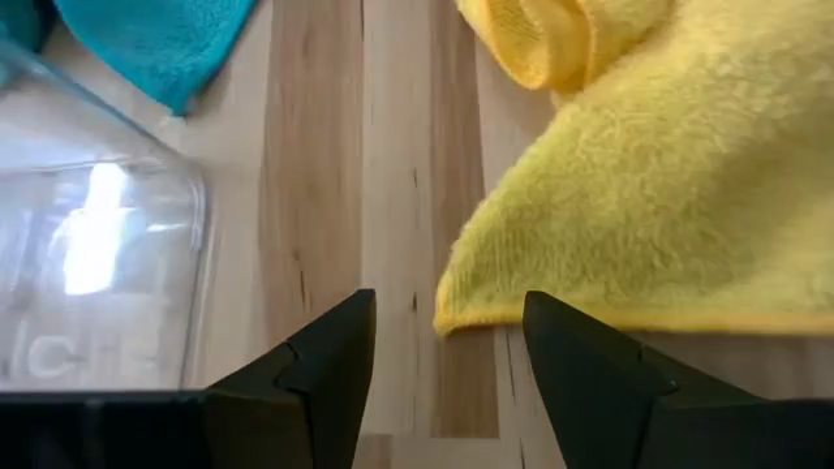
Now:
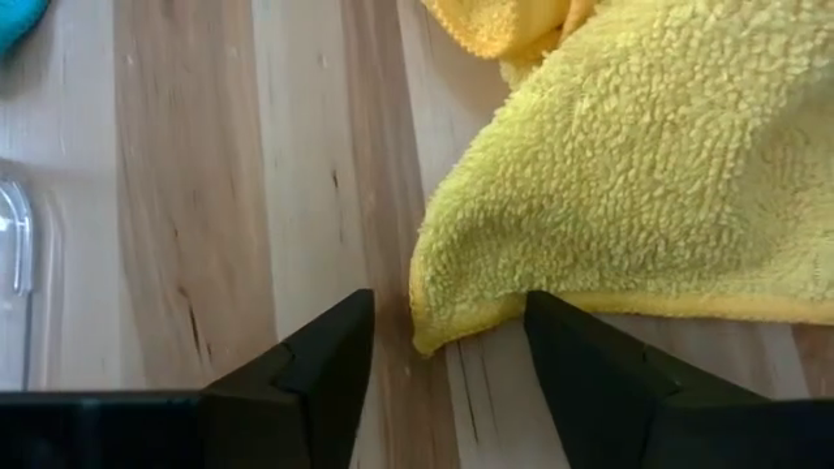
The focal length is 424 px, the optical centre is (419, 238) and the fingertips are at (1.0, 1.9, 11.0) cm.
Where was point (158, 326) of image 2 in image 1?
[277, 280]
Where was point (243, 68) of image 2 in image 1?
[353, 92]
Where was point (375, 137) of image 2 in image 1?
[449, 146]
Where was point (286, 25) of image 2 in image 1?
[387, 61]
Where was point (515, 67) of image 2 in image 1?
[560, 96]
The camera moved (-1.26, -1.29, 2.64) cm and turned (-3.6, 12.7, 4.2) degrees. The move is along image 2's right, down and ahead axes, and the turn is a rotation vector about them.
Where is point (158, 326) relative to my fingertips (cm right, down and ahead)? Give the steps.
In image 1: (277, 280)
Lens distortion: small
Without the rotation = (277, 280) rotated by (3.6, -12.7, -4.2) degrees = (166, 271)
Disparity in y = 271 - 326 = -55 px
Pixels from centre = 271 - 238 = 33 px
Depth = (focal length * move down - pixels from centre * move ahead) / disparity = (424 * (-1.29) - 33 * 2.64) / (-55) = (-546.96 - 87.12) / (-55) = -634.08 / (-55) = 11.5 cm
Right of the camera = (x - centre x) * depth / focal length = (158 - 419) * 11.5 / 424 = -7.1 cm
Down from the camera = (y - centre y) * depth / focal length = (326 - 238) * 11.5 / 424 = 2.4 cm
Offset = (right, down, depth) - fingertips = (-7.1, 2.4, 11.5) - (1.0, 1.9, 11.0) = (-8.1, 0.5, 0.5) cm
Would closing now pinch that exact spot? no
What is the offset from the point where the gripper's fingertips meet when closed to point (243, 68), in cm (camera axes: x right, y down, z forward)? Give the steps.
In image 1: (353, 92)
Lens distortion: small
Without the rotation = (353, 92) rotated by (3.6, -12.7, -4.2) degrees = (236, 60)
Disparity in y = 60 - 68 = -8 px, too small to triangulate
Depth by eye ≈ 12.3 cm
Right of the camera = (x - centre x) * depth / focal length = (243 - 419) * 12.3 / 424 = -5.1 cm
Down from the camera = (y - centre y) * depth / focal length = (68 - 238) * 12.3 / 424 = -4.9 cm
Offset = (right, down, depth) - fingertips = (-5.1, -4.9, 12.3) - (1.0, 1.9, 11.0) = (-6.1, -6.8, 1.3) cm
Would closing now pinch that exact spot? no
